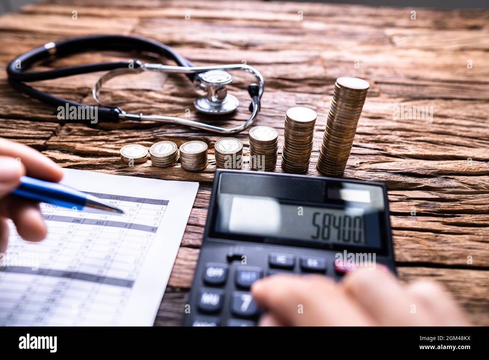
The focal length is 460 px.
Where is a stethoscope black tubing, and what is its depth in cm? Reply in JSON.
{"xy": [83, 68], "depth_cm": 44.6}
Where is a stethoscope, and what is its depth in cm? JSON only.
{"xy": [116, 68], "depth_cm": 45.1}
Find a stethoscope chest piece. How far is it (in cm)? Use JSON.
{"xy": [215, 93], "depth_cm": 42.1}
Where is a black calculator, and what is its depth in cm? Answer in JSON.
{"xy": [282, 237], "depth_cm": 30.1}
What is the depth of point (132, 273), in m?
0.297
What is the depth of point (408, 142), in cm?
39.8
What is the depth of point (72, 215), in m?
0.331
